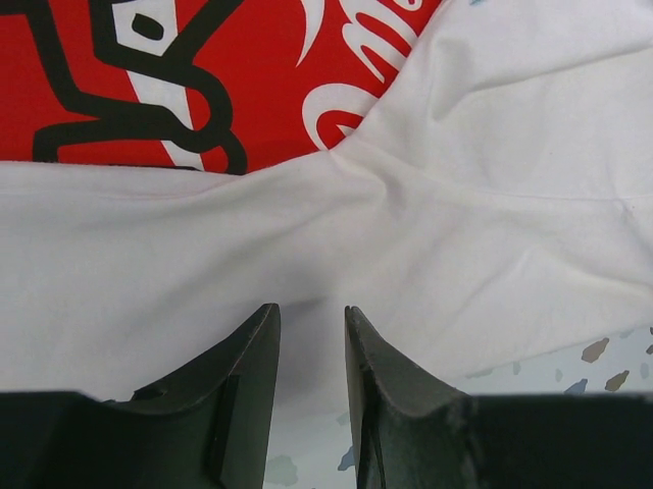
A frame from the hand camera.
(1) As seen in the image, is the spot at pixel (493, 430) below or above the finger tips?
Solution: below
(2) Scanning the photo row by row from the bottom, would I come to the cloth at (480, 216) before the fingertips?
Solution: no
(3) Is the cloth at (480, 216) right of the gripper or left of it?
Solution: right
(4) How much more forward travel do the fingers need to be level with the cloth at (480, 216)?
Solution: 2.1 in
